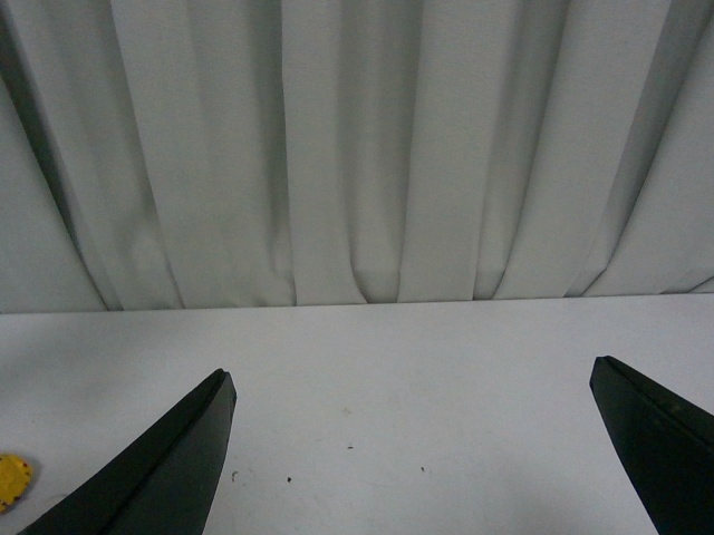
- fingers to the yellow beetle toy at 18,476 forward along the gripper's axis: 14.6 centimeters
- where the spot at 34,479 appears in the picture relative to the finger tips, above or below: below
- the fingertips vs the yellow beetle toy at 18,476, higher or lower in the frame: higher
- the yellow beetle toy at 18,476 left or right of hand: left
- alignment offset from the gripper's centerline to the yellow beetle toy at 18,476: left: 27.9 centimeters, down: 24.7 centimeters
